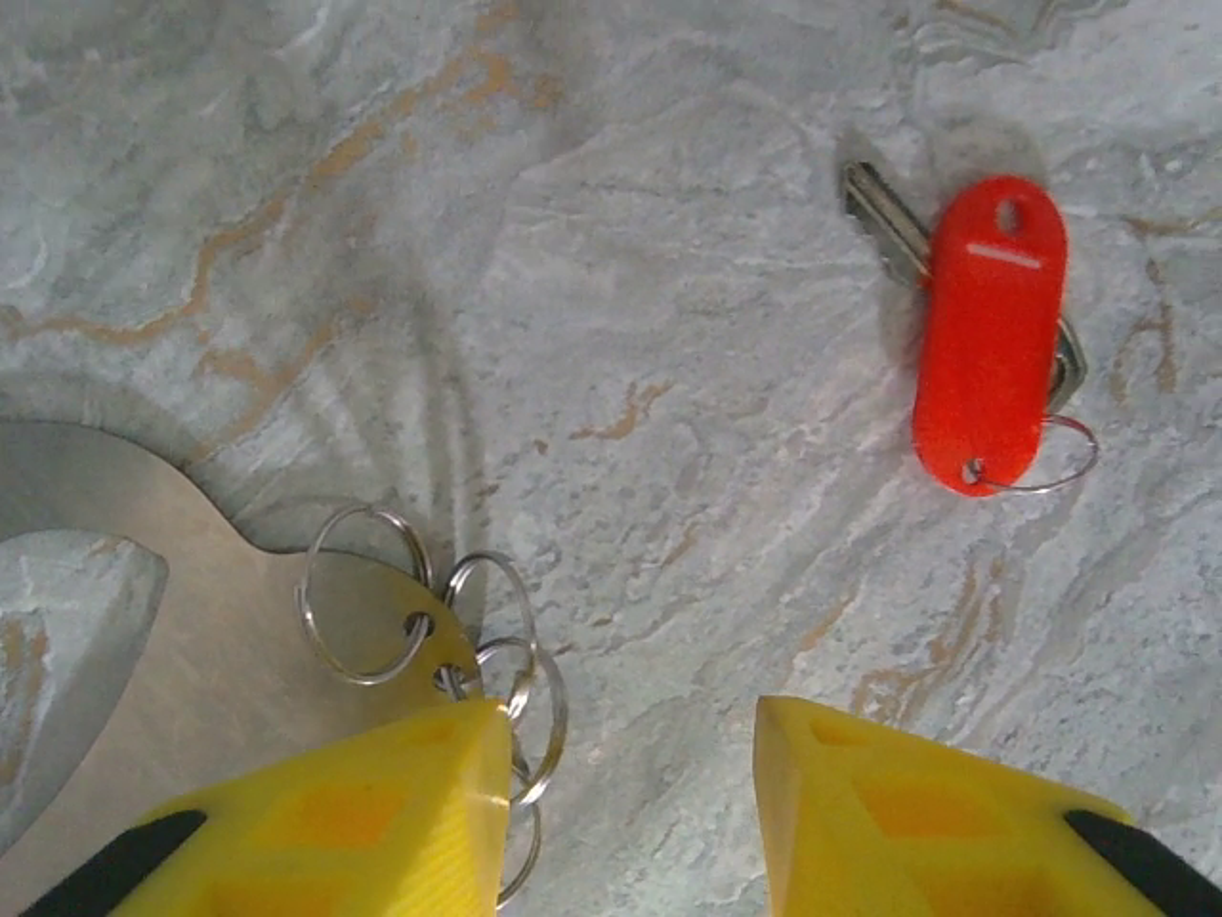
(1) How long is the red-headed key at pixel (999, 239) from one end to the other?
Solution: 4.9 cm
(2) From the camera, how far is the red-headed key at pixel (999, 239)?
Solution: 11.2 cm
